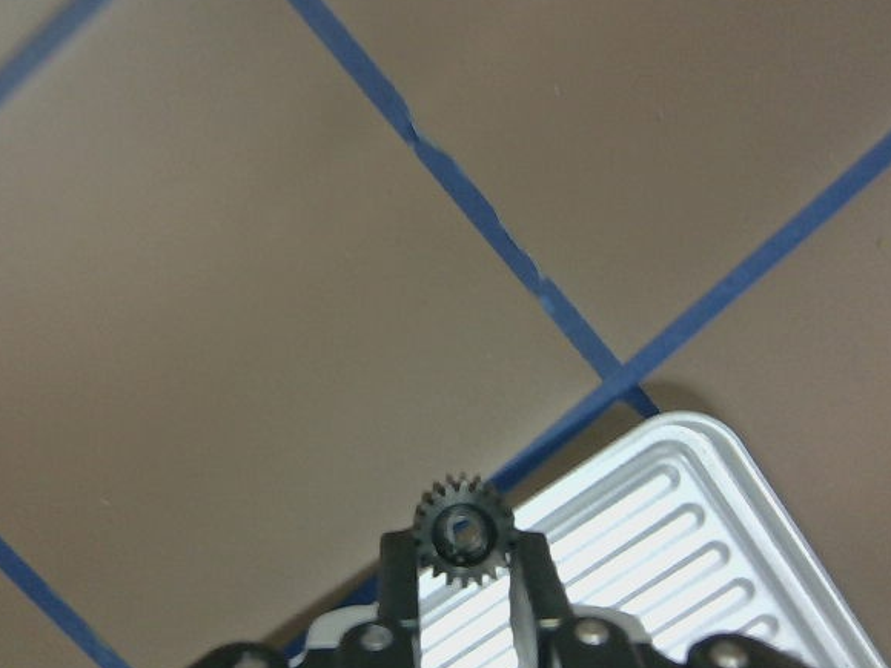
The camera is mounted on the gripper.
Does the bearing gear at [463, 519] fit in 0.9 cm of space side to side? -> no
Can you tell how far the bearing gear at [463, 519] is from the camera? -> About 16 cm from the camera.
